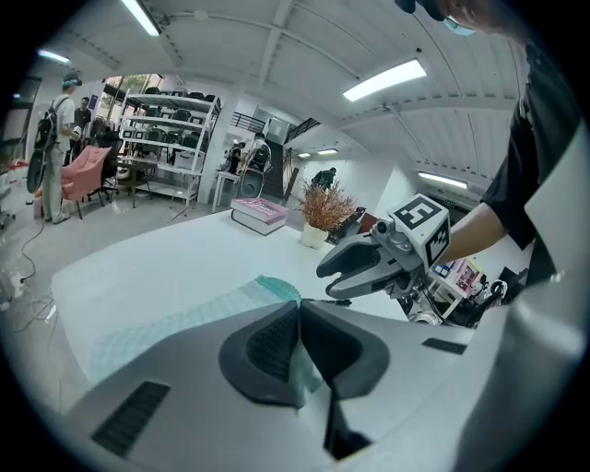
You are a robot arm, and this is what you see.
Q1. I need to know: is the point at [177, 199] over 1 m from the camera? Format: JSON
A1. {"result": true}

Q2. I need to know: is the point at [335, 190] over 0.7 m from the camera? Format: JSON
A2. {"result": false}

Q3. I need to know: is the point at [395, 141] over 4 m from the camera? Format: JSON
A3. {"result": false}

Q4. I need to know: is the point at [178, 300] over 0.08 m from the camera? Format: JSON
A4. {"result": true}

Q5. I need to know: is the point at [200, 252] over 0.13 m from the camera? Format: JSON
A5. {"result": true}

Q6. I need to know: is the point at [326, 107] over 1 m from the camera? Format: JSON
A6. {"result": true}

